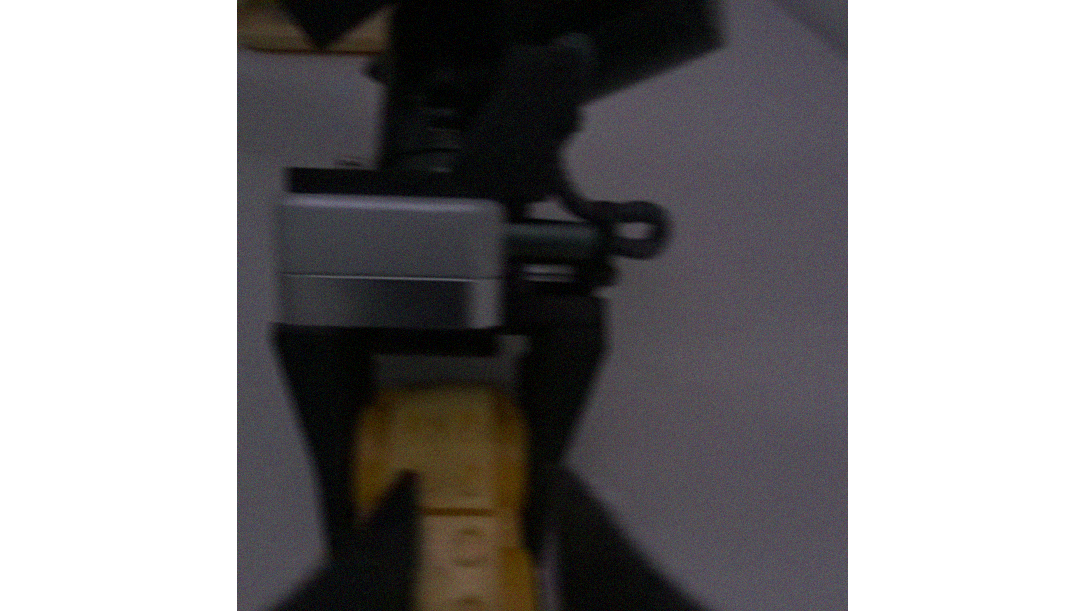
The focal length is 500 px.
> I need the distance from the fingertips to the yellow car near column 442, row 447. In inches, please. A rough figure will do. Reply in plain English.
It measures 2 in.
